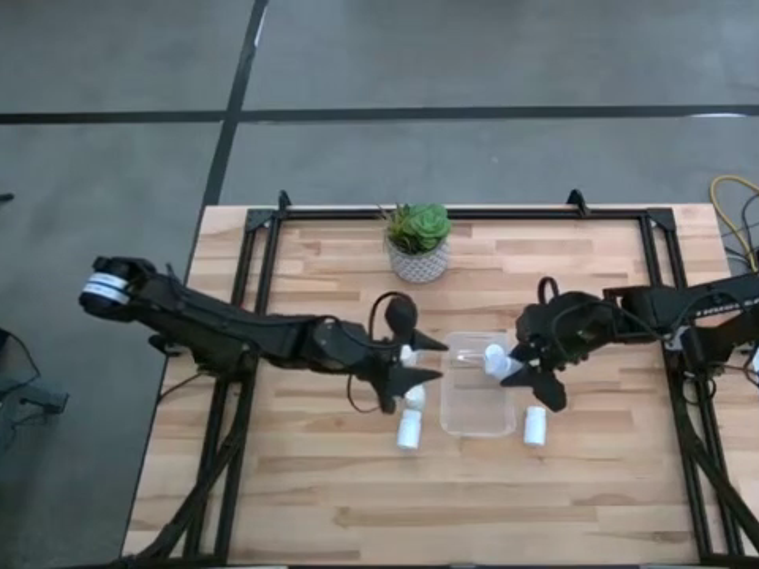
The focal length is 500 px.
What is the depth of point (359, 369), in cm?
77.2
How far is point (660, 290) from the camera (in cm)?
70.9
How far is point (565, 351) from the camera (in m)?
0.764
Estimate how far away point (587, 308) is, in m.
0.677
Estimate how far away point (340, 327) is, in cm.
69.8
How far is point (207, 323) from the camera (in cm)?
69.4
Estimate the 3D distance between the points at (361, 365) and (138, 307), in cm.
31.3
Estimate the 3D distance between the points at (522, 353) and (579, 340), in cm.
11.6
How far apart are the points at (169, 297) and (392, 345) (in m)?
0.320
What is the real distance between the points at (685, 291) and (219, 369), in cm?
78.3
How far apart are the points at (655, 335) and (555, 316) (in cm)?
14.2
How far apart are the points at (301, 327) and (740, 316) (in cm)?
70.3
